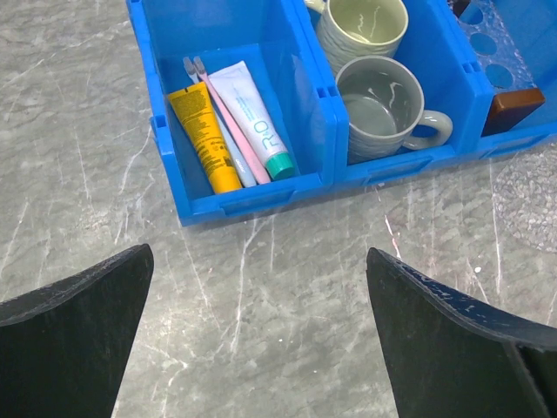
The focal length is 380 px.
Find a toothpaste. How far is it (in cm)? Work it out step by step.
Location: (234, 84)
Edge pixels: (242, 129), (269, 116)
Span in the image = sqrt((269 - 242)^2 + (129 - 116)^2) = 30 px
Real span ≈ 3.4 cm
Distance = focal length * real span / span in the image = 380 * 3.4 / 30 = 43.1 cm
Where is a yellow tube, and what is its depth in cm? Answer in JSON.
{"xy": [191, 99], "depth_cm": 42.4}
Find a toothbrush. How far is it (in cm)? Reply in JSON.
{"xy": [242, 167], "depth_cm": 41.0}
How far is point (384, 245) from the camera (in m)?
0.414
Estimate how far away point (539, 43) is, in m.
0.434
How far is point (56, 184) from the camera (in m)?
0.396
